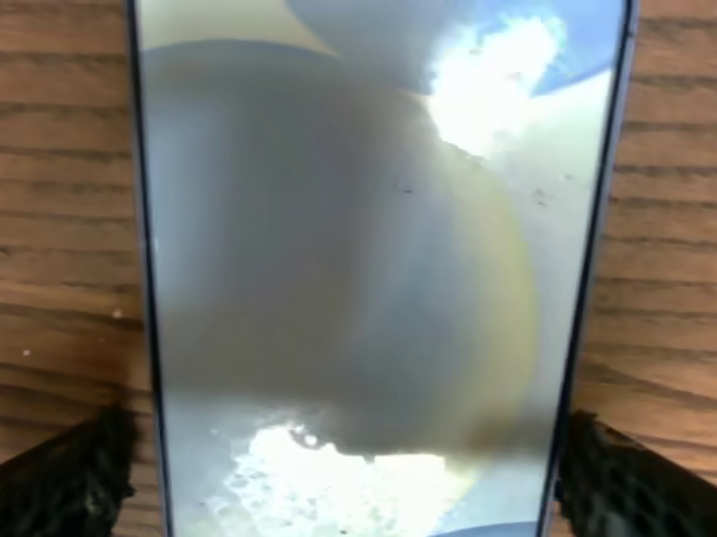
In this picture, how far from the camera is the point at <381, 269>? 8.2 cm.
how far is the point at <230, 208> from the phone at <365, 255> in real life 2.4 cm.
What's the camera's distance to the phone at <365, 255>? 8.2 cm.
How much is the distance from the point at <480, 302> to the point at <487, 343>? 0.8 cm.
what's the real distance the point at <381, 269> to the point at <38, 279> 6.3 cm.
quick q: the point at <383, 36> under 14 cm from the cam? (Y/N) Y.
Estimate the camera's range to the point at <487, 343>. 8.7 cm.
how far is the point at <383, 36> from the point at <442, 245> in real life 3.4 cm.
